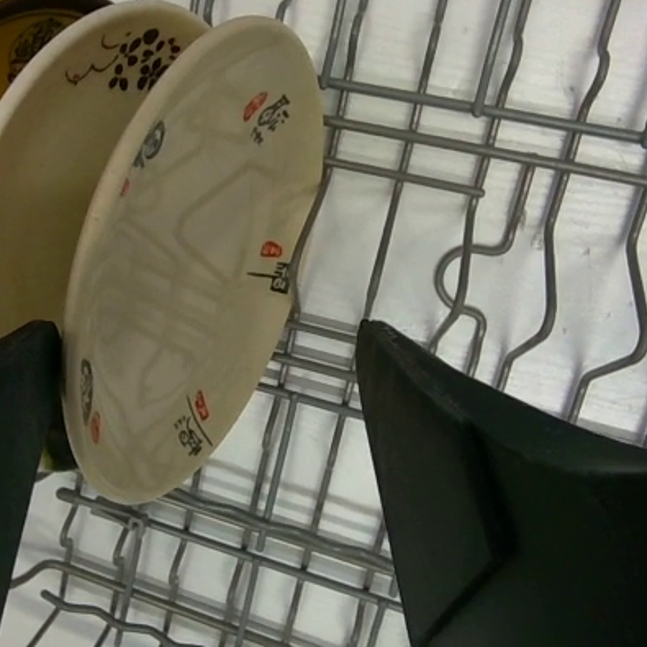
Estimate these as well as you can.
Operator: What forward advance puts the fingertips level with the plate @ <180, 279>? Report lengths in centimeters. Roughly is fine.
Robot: 5
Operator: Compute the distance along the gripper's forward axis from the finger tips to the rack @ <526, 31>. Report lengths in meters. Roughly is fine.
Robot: 0.13
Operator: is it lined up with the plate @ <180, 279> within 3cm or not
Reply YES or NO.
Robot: NO
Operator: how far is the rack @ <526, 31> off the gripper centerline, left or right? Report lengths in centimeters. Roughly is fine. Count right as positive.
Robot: +11
